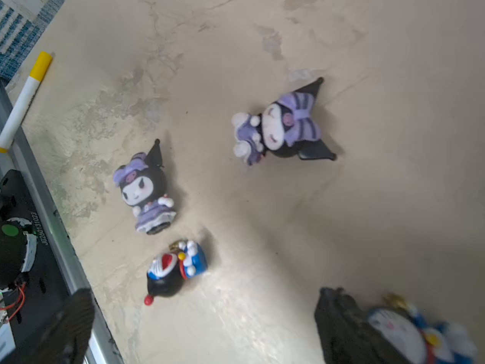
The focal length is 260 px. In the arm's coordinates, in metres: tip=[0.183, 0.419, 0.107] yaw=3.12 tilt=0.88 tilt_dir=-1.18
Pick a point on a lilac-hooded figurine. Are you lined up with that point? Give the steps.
Lilac-hooded figurine: at (139, 178)
Spot straight below the gripper: (262, 281)
Offset right in the picture ≈ -0.082 m
Offset up in the picture ≈ 0.067 m
Picture right, in the arm's axes = (cos(yaw), sin(yaw)) = (cos(3.12), sin(3.12)) = (-1.000, 0.022)
Picture up, in the arm's axes = (-sin(yaw), cos(yaw)) = (-0.022, -1.000)
Move = offset right × picture right + offset up × picture up = -0.082 × (-1.000, 0.022) + 0.067 × (-0.022, -1.000) = (0.081, -0.069) m
Goal = tip + move = (0.183, 0.419) + (0.081, -0.069) = (0.264, 0.350) m
Distance to move = √(0.081² + (-0.069)²) = 0.106 m
Lined up (within 0.02 m)? 0.106 ≥ 0.02, so no
